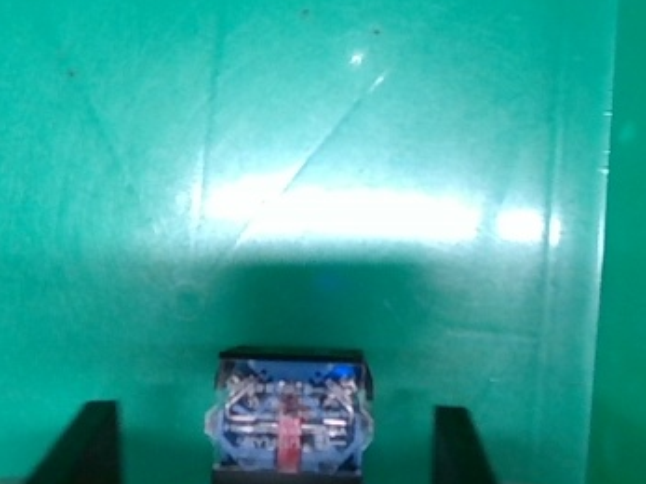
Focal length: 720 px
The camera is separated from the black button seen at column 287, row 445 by 15cm.
